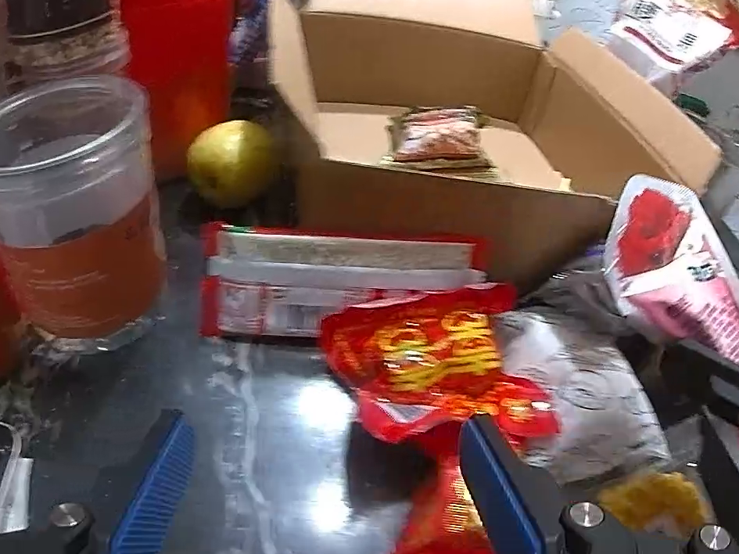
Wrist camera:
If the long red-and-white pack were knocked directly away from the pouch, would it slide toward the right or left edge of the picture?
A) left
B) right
A)
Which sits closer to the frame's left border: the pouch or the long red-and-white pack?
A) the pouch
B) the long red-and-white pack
B)
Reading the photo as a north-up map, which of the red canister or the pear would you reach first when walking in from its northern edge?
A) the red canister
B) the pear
A)
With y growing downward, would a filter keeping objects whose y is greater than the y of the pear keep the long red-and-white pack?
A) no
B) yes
B)
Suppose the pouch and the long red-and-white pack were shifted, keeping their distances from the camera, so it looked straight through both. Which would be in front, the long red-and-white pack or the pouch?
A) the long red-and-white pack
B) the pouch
B)
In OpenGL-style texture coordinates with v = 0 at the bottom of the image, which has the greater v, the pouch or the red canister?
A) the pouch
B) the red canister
B)
